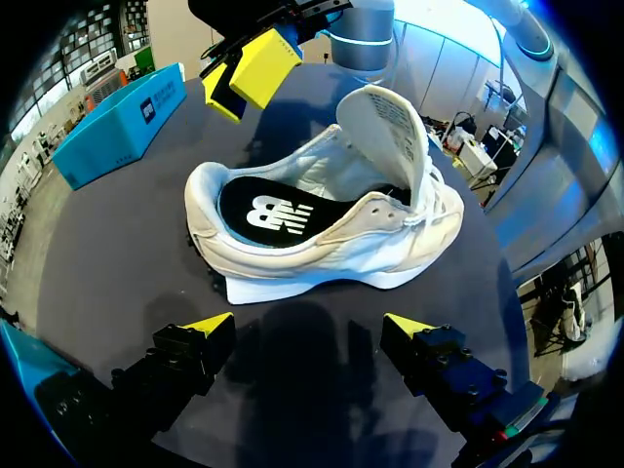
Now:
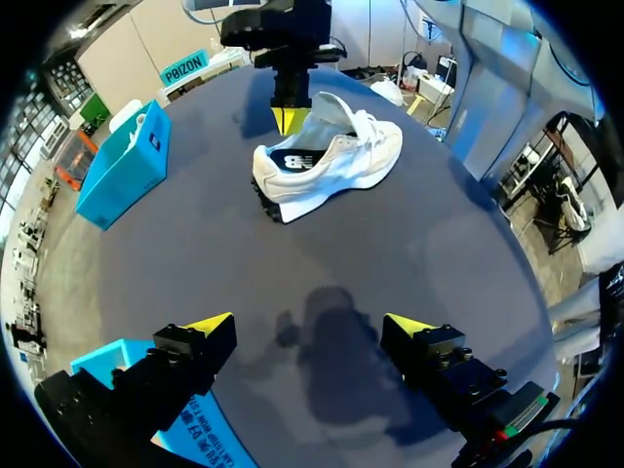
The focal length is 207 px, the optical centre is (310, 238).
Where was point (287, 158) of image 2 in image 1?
[259, 201]
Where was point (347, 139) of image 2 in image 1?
[390, 208]
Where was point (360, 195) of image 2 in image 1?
[369, 296]
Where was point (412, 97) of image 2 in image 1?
[452, 158]
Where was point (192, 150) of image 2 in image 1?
[182, 136]
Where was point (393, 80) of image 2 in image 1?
[438, 135]
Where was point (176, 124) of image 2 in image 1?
[189, 100]
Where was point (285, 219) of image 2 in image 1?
[230, 299]
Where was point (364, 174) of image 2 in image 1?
[391, 269]
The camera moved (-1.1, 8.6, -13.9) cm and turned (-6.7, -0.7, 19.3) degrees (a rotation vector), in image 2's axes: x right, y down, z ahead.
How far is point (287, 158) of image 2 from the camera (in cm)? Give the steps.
Same point in image 1: (259, 201)
Lens distortion: small
Without the rotation = (259, 201) rotated by (6.7, 0.7, -19.3) degrees = (247, 195)
Disparity in x = 247 - 287 = -40 px
Pixels from centre = 247 - 310 = -63 px
Depth = (focal length * move right - pixels from centre * move ahead) / disparity = (207 * (-1.1) - (-63) * (-13.9)) / (-40) = (-227.7 - 875.7) / (-40) = -1103.4 / (-40) = 27.6 cm
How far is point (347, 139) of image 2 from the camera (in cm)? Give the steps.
Same point in image 1: (390, 208)
Lens distortion: too large to triangulate
Estimated depth ≈ 25.0 cm
